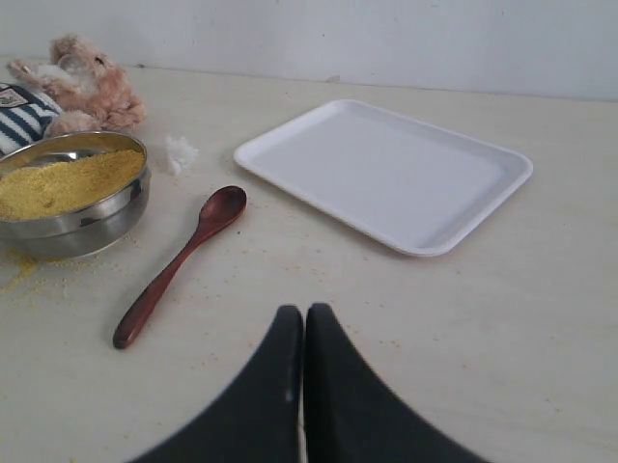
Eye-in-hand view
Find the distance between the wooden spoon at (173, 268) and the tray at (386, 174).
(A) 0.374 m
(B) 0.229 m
B
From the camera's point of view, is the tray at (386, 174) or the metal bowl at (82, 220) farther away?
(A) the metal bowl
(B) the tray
B
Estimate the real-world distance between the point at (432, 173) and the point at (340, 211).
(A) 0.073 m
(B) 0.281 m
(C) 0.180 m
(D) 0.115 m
D
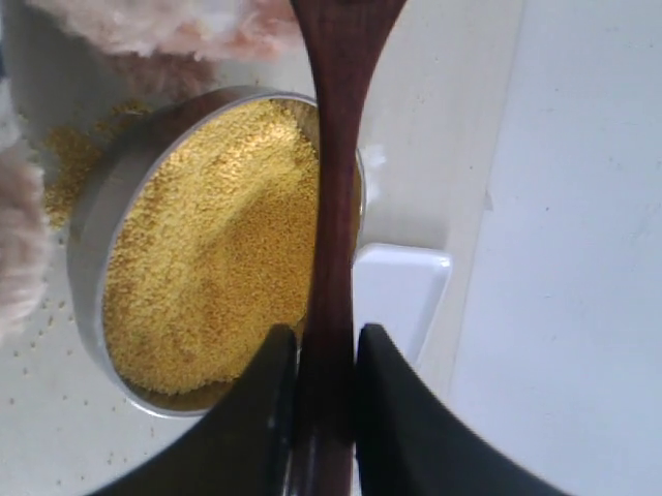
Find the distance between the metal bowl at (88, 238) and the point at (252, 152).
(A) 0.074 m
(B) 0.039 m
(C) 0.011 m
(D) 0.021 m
A
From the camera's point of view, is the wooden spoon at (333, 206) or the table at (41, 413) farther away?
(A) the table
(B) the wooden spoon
A
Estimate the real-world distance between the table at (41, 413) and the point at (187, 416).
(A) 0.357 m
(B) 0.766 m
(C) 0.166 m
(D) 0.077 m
D
